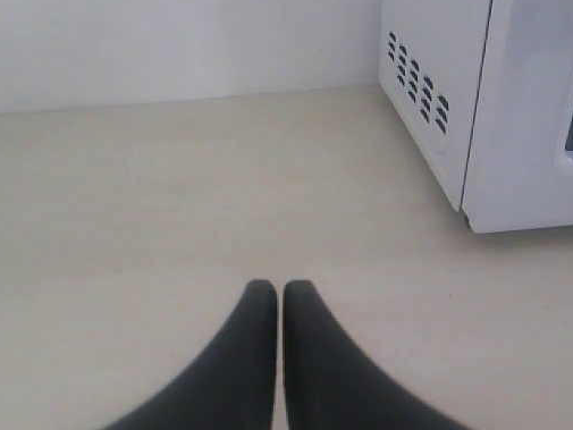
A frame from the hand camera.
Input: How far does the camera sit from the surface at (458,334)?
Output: Seen from the camera, the surface at (458,334) lies at a depth of 34.9 cm.
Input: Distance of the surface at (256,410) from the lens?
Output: Relative to the camera, the surface at (256,410) sits at a depth of 6.9 cm.
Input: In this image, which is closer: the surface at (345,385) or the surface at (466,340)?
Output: Comparing the surface at (345,385) with the surface at (466,340), the nearer to the camera is the surface at (345,385).
